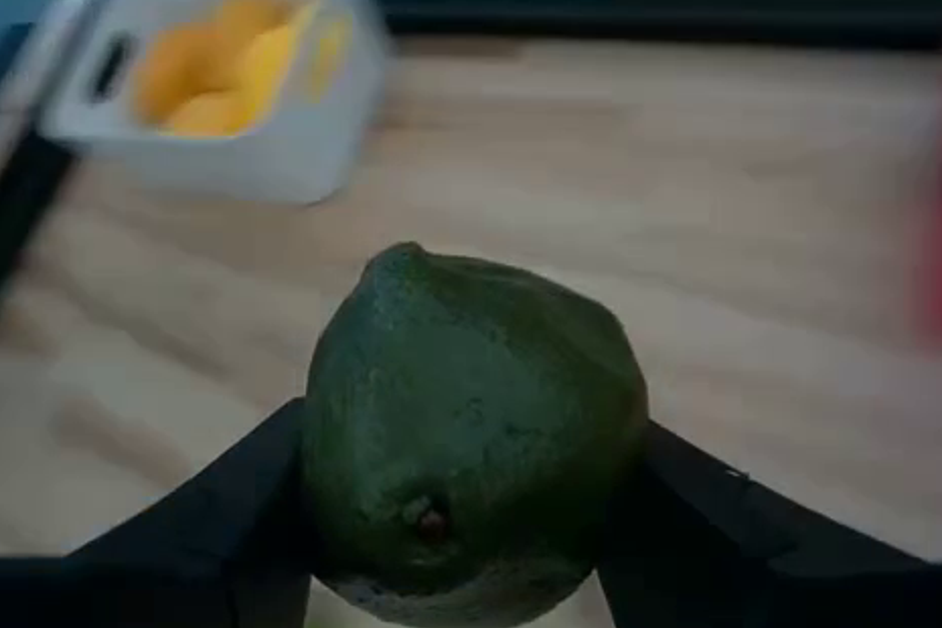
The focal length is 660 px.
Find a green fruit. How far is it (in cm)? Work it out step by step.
Position in the image: (477, 400)
Edge pixels: (307, 408), (615, 485)
Apparent size = √((615 - 307)² + (485 - 408)²) = 317 px
Actual size ≈ 3.9 cm
Depth = focal length · actual size / apparent size = 660 · 3.9 / 317 = 8.1 cm
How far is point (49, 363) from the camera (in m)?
0.462
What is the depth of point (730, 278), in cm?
28.0
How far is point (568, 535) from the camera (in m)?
0.078
